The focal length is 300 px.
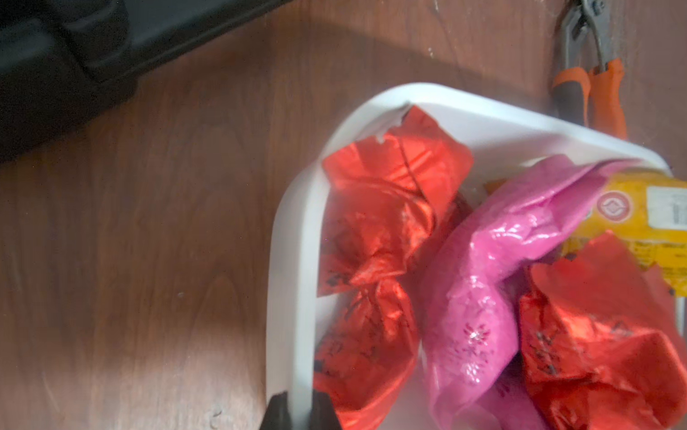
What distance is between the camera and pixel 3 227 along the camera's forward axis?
0.09m

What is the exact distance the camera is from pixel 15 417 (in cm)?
9.1

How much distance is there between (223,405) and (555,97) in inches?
11.73

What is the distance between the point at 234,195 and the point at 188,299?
0.155 ft

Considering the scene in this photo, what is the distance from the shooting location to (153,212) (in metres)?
0.12

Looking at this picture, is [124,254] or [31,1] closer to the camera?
[31,1]

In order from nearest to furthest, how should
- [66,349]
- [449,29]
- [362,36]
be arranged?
1. [66,349]
2. [362,36]
3. [449,29]

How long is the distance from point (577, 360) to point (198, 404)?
162mm

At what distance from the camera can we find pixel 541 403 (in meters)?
0.15

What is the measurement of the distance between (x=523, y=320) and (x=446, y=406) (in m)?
0.05

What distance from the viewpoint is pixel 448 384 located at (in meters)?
0.14

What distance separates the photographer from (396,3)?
187 millimetres

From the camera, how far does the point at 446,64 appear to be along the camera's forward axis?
20.7 centimetres

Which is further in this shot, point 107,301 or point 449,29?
point 449,29

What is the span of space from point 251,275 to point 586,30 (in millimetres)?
318

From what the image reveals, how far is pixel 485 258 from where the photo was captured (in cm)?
13.8

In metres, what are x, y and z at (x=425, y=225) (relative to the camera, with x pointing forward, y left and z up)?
(0.103, -0.025, -0.004)

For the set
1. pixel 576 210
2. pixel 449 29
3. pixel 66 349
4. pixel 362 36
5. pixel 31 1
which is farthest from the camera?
pixel 449 29

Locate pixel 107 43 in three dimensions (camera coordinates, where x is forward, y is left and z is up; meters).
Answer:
(0.070, 0.059, 0.040)

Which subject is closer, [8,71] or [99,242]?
[8,71]

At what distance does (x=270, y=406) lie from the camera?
7.8 cm

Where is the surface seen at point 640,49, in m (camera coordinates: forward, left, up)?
(0.338, -0.277, 0.146)
